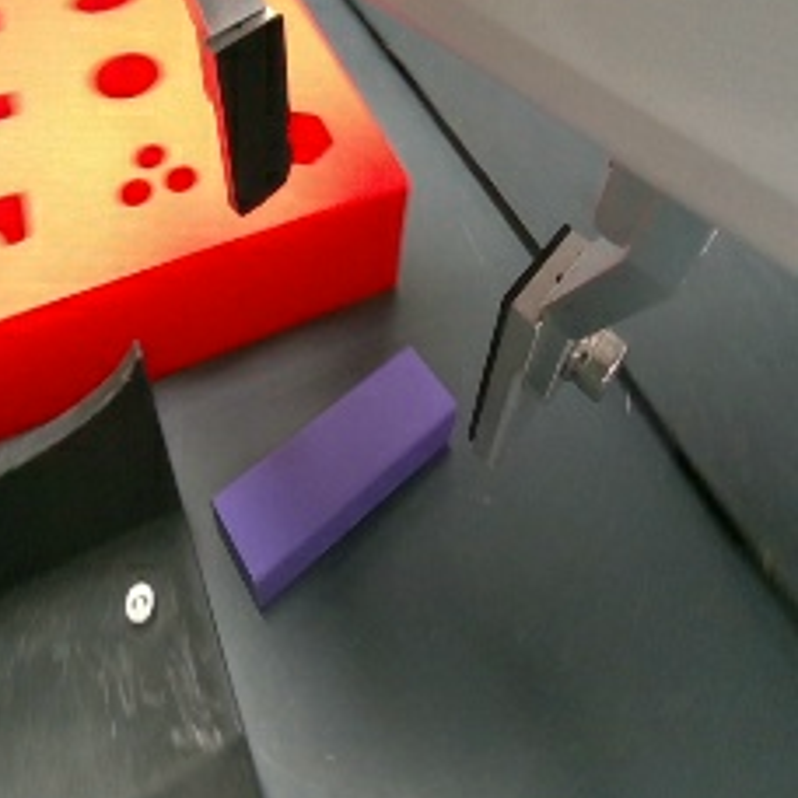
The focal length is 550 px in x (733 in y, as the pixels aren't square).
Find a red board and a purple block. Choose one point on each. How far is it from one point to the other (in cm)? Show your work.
Red board: at (64, 204), depth ≈ 23.1 cm
Purple block: at (292, 505), depth ≈ 20.4 cm
Difference across the image ≈ 13.6 cm
Depth difference = 23.1 − 20.4 = 2.7 cm
Total distance = √(difference across the image² + depth difference²) = √(13.6² + 2.7²) = 13.9 cm
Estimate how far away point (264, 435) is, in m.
0.242
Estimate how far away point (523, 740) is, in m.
0.189
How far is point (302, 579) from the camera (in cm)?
21.3
